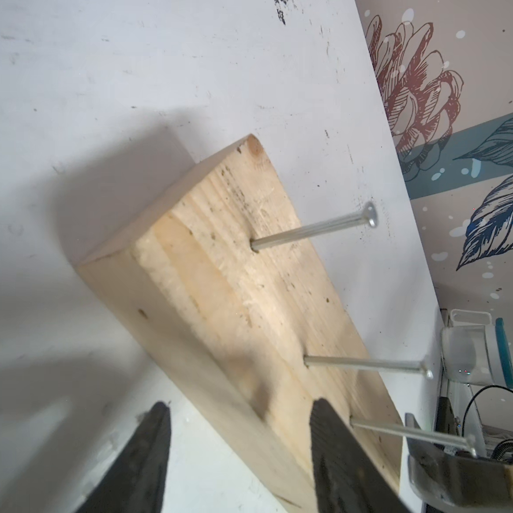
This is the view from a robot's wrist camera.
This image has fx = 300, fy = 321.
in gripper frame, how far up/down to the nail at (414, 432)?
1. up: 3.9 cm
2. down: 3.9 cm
2. down: 3.9 cm
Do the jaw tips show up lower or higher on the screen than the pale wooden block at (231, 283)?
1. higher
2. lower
2. lower
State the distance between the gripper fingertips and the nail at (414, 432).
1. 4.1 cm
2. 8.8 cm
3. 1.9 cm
2. 8.8 cm
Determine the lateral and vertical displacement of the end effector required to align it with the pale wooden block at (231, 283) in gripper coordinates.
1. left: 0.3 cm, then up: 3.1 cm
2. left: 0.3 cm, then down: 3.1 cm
1. left: 0.3 cm, then up: 3.1 cm
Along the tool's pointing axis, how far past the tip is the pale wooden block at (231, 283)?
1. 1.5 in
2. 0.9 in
2. 0.9 in
